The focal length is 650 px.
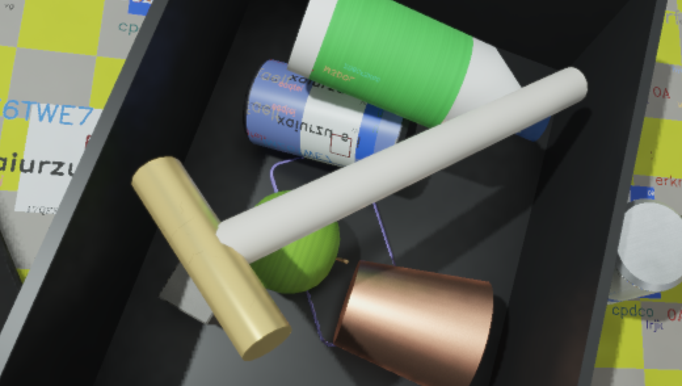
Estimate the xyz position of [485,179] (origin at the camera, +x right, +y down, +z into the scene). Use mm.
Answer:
(125, -12, 558)

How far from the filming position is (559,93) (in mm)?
426

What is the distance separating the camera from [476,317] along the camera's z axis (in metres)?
0.434

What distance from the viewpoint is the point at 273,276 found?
0.454 meters

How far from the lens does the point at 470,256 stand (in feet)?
1.764

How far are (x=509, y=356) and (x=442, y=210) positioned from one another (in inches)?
5.29

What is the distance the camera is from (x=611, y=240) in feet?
1.230

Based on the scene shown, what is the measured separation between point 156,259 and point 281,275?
11.8cm

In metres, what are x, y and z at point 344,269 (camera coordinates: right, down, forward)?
(0.003, 0.061, 0.518)

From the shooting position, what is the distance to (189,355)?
498 millimetres

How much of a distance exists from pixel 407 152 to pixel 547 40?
0.257 m

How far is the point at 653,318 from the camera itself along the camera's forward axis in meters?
0.539

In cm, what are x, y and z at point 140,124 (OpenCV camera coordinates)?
(-11.8, -4.0, 41.2)

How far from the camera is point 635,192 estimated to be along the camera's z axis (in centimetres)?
57.1

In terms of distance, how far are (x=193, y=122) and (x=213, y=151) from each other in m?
0.028

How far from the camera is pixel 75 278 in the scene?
1.267ft
